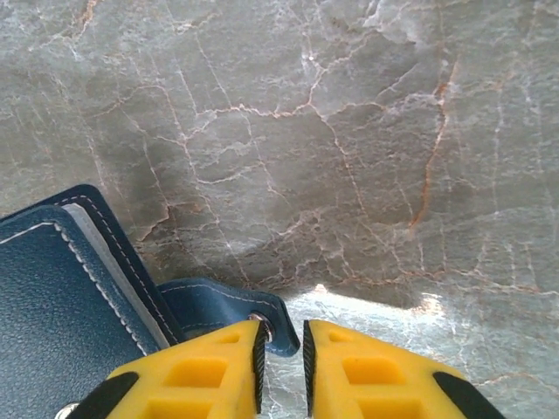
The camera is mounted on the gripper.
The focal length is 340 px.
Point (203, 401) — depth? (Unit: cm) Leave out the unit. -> 5.7
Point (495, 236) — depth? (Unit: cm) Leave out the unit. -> 8.8
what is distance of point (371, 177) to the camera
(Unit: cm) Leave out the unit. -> 9.2
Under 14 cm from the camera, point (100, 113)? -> Yes.
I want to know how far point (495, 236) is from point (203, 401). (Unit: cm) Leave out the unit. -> 7.9
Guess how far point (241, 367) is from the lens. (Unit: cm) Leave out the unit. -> 6.5
